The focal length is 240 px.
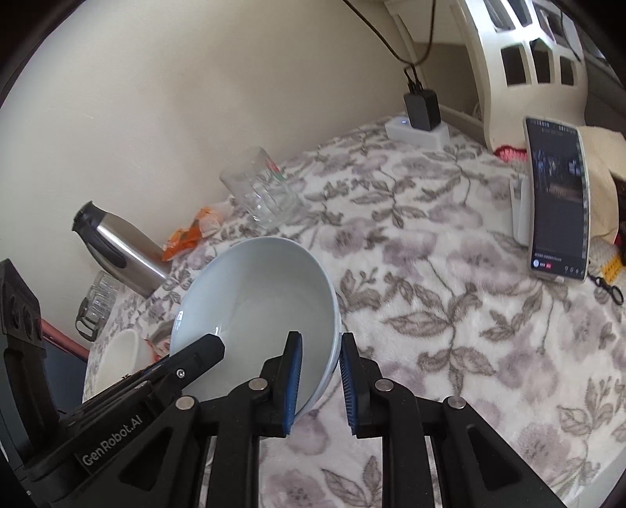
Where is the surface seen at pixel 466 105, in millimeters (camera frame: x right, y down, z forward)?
(380, -434, 406)

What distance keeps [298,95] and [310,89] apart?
0.030 m

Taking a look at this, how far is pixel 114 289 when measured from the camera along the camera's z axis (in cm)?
59.8

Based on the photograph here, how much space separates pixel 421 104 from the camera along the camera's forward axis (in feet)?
0.877

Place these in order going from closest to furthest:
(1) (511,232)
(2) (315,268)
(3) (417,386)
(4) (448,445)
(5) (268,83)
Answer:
(4) (448,445) → (2) (315,268) → (3) (417,386) → (1) (511,232) → (5) (268,83)

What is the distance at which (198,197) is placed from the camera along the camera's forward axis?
56.2 cm

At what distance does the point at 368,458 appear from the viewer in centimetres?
15.6

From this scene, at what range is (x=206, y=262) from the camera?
0.416 m

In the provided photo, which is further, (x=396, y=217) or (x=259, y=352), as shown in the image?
(x=396, y=217)

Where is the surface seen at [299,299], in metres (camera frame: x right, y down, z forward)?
(-0.011, 0.015, 0.148)

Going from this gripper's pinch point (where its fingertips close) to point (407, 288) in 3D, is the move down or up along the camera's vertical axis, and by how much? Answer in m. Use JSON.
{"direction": "up", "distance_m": 0.024}

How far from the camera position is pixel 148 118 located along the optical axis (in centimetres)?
36.4

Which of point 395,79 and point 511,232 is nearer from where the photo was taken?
point 511,232

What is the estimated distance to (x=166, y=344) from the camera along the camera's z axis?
0.912 feet

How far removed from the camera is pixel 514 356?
0.144 metres

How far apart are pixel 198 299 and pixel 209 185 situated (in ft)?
1.657

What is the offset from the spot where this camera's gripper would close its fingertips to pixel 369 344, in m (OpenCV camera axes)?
(0.048, 0.027, 0.085)

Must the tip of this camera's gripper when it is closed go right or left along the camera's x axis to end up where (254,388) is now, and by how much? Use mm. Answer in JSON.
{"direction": "left", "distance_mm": 23}

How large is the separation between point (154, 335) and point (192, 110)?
1.550 feet

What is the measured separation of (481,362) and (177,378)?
21.8 cm

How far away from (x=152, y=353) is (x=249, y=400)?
0.674 feet

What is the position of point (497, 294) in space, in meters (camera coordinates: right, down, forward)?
(0.167, 0.017, 0.178)

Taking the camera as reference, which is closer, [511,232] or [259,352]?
[259,352]

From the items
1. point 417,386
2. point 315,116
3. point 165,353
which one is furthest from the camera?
point 315,116

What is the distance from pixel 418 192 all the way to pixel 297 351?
27.2cm

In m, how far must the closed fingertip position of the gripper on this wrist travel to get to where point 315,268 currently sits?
0.041

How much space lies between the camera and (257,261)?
15.6 cm
